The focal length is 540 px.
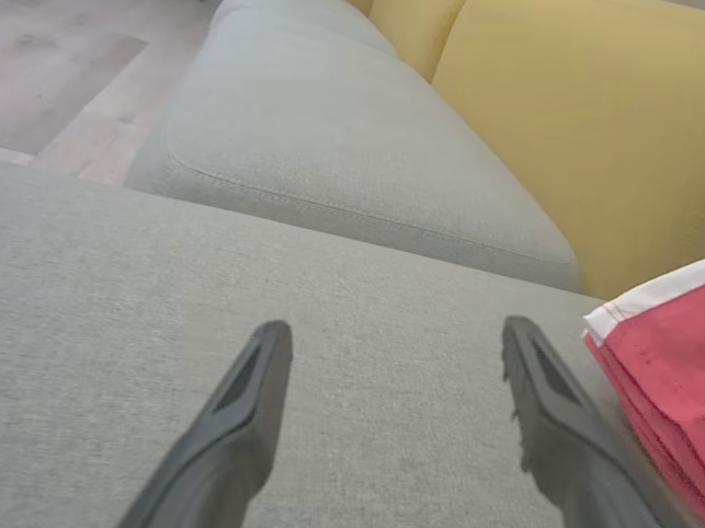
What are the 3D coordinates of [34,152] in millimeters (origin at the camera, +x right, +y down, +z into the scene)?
(-660, -231, 1167)

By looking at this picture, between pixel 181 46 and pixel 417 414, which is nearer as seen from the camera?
pixel 417 414

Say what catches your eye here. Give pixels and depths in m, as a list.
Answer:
- yellow back cushion (656, 91): 0.703 m

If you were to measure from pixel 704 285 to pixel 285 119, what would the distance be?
0.51 m

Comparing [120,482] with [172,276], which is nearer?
[120,482]

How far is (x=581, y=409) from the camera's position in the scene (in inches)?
3.04

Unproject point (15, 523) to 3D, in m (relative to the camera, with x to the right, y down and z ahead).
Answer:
(-0.107, 0.083, 0.172)

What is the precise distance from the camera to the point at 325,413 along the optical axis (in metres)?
0.25

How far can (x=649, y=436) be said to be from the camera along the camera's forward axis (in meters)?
0.27

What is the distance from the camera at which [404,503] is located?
21.7 cm

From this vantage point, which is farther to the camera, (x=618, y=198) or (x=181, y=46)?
(x=181, y=46)

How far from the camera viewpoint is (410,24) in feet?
6.18

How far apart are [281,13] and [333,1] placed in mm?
882

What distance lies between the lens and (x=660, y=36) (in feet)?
2.44

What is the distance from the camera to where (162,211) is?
0.39m

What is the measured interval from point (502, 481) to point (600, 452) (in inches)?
7.52

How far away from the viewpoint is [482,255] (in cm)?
62.6

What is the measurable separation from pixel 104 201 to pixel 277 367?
1.079 ft
